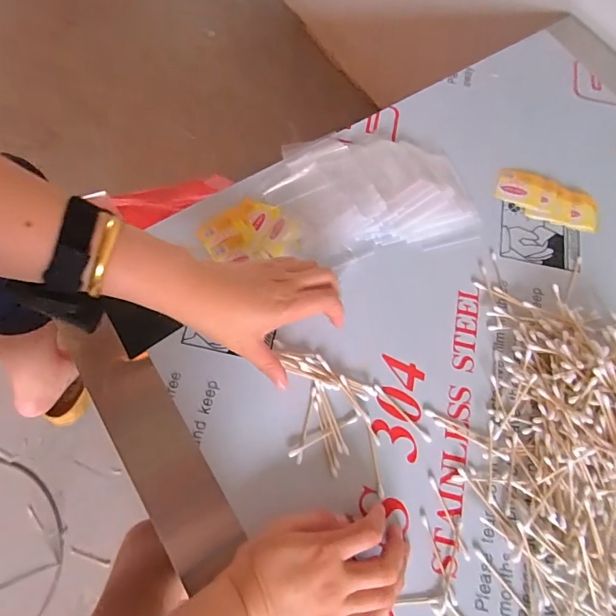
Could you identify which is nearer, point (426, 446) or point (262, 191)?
point (426, 446)

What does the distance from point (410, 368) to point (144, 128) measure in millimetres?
1412

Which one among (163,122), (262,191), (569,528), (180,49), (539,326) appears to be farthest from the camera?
(163,122)

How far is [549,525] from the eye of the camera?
385mm

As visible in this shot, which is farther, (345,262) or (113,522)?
(113,522)

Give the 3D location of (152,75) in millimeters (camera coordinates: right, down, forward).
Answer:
(-500, -745, 1392)

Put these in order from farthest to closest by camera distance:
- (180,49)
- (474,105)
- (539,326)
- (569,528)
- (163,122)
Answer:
(163,122), (180,49), (474,105), (539,326), (569,528)

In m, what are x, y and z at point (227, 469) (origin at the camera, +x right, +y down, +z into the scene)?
(-0.073, 0.145, 0.390)

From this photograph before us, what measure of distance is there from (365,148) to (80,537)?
80.7cm

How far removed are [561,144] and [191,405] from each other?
582 mm

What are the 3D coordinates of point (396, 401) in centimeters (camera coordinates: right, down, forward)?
(8.6, 9.1, 42.3)

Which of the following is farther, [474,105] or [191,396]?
[474,105]

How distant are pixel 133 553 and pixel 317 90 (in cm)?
132.4

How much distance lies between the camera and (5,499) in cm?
78.8

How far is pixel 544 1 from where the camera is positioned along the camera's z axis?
1.098 meters

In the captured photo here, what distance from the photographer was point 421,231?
1.577 feet

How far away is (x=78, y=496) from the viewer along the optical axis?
0.799 m

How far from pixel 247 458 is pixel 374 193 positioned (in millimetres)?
307

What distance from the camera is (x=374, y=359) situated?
43.7 centimetres

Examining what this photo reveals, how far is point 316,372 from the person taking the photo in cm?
41.9

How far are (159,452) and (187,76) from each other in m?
1.185

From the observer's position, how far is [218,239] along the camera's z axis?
0.464 metres

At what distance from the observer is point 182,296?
34.6cm
